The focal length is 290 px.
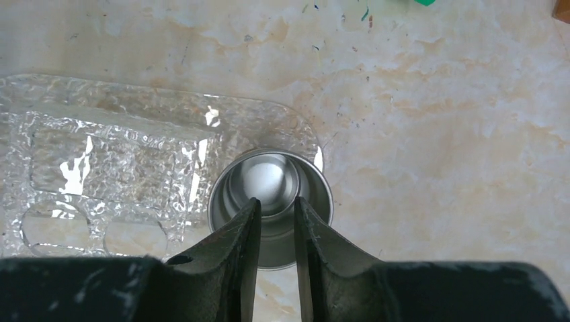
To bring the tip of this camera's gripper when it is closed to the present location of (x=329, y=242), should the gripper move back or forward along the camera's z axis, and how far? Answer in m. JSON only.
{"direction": "back", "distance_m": 0.061}

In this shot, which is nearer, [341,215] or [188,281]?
[188,281]

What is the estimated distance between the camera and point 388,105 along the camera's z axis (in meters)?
0.268

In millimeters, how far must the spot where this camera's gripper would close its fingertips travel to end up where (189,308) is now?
100

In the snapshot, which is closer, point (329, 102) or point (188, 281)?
point (188, 281)

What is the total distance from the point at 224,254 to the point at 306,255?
33 mm

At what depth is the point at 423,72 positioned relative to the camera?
268 millimetres

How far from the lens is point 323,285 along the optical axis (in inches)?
2.49

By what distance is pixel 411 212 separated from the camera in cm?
28.7

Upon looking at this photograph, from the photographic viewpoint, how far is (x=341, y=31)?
0.254 meters

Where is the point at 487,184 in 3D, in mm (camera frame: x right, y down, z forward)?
(206, 22, 292)

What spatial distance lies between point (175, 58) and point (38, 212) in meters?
0.177

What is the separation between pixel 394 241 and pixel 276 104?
0.581 feet

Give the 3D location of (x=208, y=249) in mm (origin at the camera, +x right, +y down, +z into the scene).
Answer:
(-22, 24, 81)

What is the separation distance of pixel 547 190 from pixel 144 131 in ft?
1.323

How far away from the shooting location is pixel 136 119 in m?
0.244

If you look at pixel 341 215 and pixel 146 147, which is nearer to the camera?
pixel 146 147

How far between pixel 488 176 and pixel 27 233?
0.432m

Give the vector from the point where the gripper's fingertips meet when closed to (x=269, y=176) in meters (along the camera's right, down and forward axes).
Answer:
(-0.010, -0.009, 0.099)

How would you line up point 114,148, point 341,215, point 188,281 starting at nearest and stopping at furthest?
point 188,281, point 114,148, point 341,215

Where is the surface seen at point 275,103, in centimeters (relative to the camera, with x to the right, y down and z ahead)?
(-0.8, -5.2, 25.5)

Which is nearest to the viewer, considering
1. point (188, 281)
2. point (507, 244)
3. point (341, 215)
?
point (188, 281)

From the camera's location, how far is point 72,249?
0.250m

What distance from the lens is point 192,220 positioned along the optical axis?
0.858ft

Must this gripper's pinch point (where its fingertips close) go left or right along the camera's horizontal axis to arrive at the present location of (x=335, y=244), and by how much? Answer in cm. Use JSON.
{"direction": "right", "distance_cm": 1.9}

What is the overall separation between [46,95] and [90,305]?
0.276 metres

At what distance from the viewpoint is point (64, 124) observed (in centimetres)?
23.7
